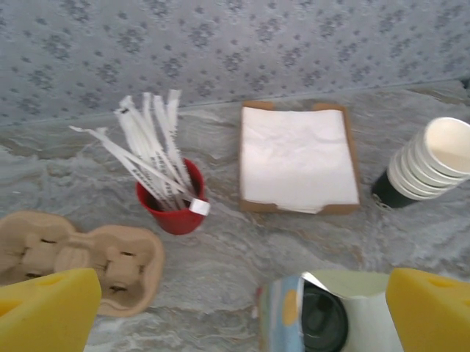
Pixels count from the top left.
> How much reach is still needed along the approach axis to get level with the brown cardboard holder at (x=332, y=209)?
I'd say 36.2 cm.
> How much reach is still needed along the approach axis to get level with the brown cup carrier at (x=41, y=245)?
I'd say 23.5 cm.
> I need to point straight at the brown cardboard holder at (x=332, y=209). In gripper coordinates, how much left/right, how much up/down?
Shift 15.8 cm right and 19.7 cm down.
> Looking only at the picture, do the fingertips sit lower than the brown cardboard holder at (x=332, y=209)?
Yes.
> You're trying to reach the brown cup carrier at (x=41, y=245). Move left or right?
Left.
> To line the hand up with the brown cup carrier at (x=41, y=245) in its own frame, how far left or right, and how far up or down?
Go 27.0 cm left and 17.8 cm down.
